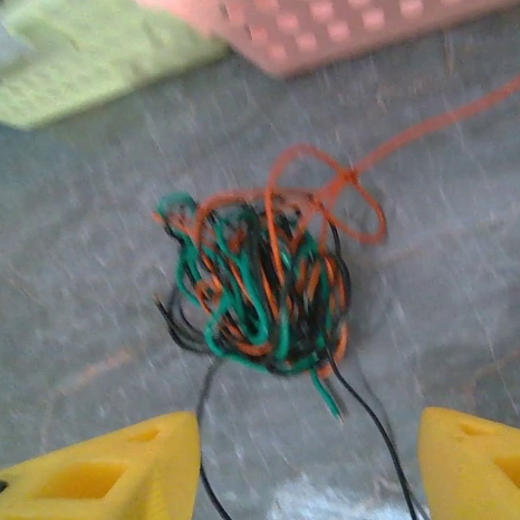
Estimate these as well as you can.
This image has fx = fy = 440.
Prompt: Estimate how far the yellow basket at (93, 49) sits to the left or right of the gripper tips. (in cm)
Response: About 10.5 centimeters left.

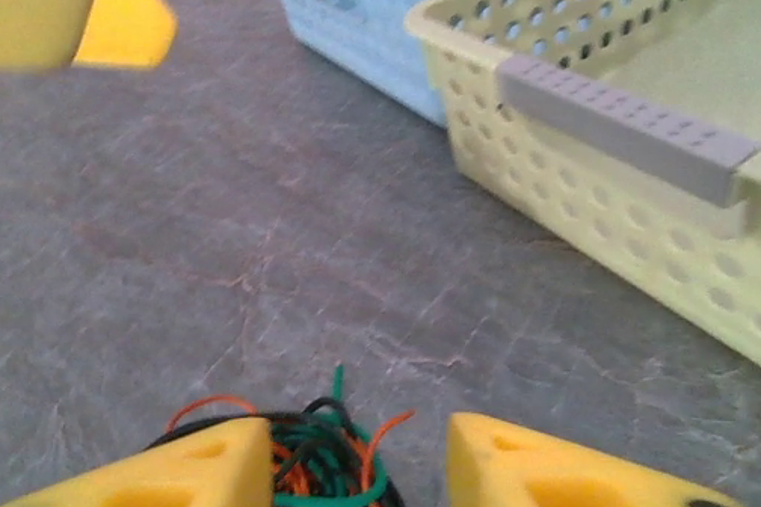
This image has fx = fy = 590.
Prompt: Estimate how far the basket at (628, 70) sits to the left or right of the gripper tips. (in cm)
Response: About 14.2 centimeters right.

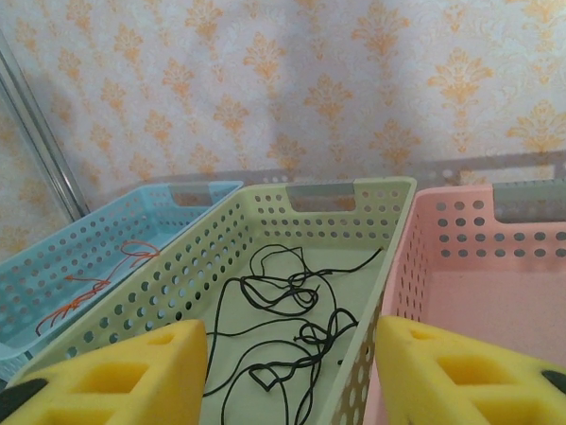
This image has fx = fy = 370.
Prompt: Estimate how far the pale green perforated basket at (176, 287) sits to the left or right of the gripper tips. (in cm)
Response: About 10.7 centimeters left.

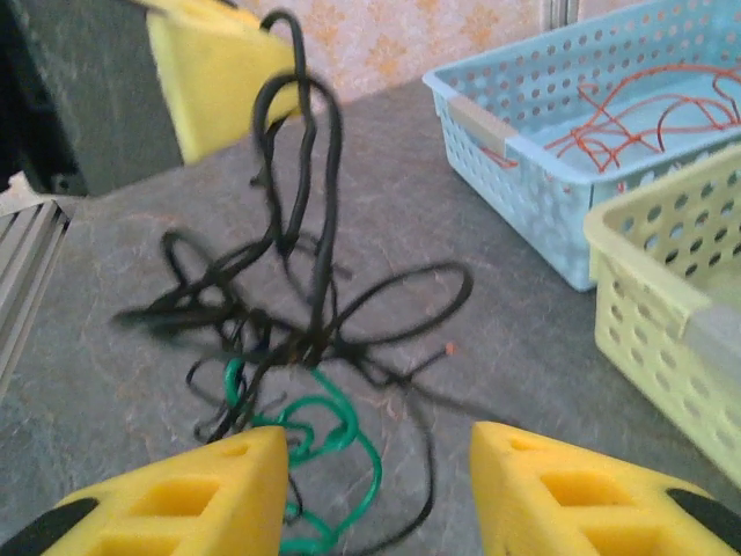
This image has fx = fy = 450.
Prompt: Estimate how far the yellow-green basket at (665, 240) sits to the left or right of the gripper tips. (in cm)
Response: About 13.7 centimeters right.

